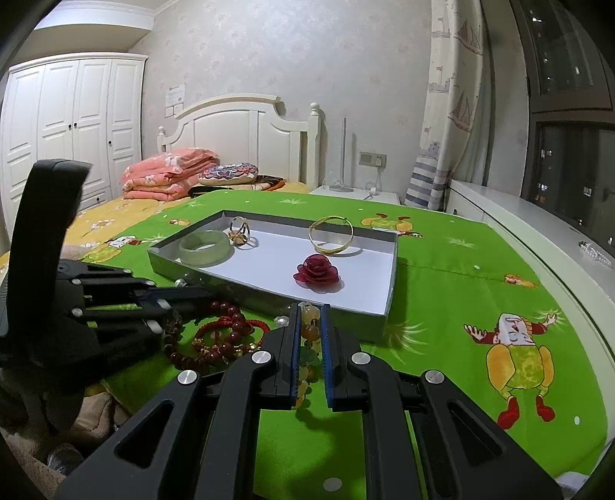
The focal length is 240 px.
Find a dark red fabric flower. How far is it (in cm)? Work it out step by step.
Position in the image: (317, 271)
Endpoints: (297, 267), (337, 272)
Span in the image = √((337 - 297)² + (272 - 267)²) = 40 px
Physical span ≈ 4.3 cm
Depth = focal length × physical span / span in the image = 240 × 4.3 / 40 = 25.8 cm
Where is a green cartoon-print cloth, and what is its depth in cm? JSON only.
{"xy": [451, 284], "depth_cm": 25.6}
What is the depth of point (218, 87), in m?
1.458
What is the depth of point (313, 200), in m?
0.576
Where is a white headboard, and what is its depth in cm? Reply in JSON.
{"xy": [242, 127], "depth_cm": 150.8}
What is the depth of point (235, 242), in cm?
33.7
